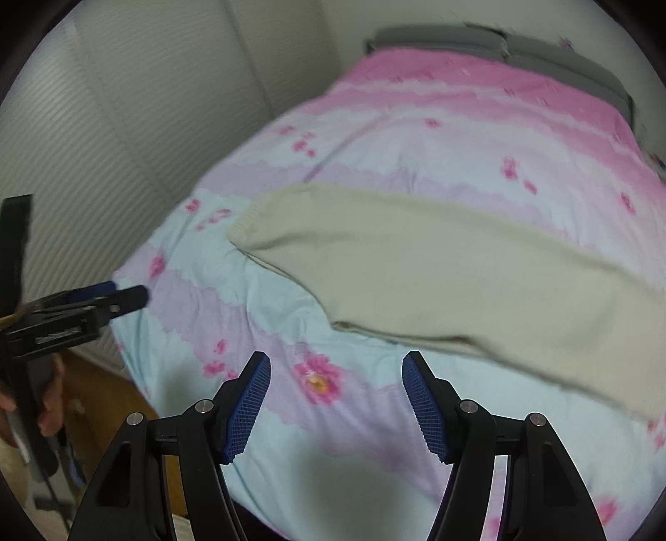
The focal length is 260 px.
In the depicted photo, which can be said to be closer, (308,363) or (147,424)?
(147,424)

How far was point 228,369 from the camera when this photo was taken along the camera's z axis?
37.1cm

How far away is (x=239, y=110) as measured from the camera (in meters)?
1.202

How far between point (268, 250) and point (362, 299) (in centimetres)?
22.4

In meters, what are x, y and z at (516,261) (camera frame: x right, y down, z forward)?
(0.278, -0.038, 0.325)

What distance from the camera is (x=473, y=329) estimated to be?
0.296m

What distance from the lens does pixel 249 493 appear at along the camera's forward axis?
0.824 feet

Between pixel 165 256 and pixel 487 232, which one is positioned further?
pixel 165 256

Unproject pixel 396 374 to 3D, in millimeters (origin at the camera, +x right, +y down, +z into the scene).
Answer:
(76, 113, 309)

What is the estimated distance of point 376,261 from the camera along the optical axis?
0.393m

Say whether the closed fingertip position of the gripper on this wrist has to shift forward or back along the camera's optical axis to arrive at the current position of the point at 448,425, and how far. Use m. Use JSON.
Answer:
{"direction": "back", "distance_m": 0.061}

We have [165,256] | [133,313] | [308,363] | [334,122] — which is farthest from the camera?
[334,122]

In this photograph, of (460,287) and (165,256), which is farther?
(165,256)

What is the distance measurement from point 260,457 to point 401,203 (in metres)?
0.470

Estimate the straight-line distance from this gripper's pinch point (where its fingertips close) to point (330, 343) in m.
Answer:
0.229

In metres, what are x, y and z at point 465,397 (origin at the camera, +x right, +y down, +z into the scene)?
(0.157, 0.134, 0.263)

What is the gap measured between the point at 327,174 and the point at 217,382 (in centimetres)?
49.6

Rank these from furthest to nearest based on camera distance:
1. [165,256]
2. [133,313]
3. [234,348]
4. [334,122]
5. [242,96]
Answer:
[242,96] → [334,122] → [165,256] → [133,313] → [234,348]

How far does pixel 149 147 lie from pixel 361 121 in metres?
1.013

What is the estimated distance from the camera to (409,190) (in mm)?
457

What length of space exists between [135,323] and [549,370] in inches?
31.31

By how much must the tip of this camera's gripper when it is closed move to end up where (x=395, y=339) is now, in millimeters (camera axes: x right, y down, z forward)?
(76, 33, 196)

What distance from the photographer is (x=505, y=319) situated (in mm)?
289

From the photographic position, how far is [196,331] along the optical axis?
0.438 meters

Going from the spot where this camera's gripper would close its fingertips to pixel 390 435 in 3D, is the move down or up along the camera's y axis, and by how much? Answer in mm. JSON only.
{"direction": "down", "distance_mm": 145}

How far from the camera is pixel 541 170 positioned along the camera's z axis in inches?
15.21

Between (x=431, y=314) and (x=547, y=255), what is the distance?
9.17 inches
